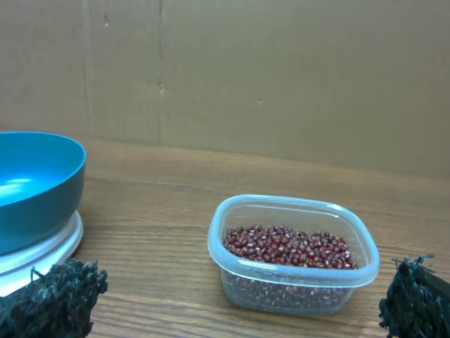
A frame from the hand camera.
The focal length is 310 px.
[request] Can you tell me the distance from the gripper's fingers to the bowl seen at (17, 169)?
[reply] 38.5 centimetres
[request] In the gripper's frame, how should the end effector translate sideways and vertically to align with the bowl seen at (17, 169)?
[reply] left: 27.7 centimetres, down: 8.2 centimetres
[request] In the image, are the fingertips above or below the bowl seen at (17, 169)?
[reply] below
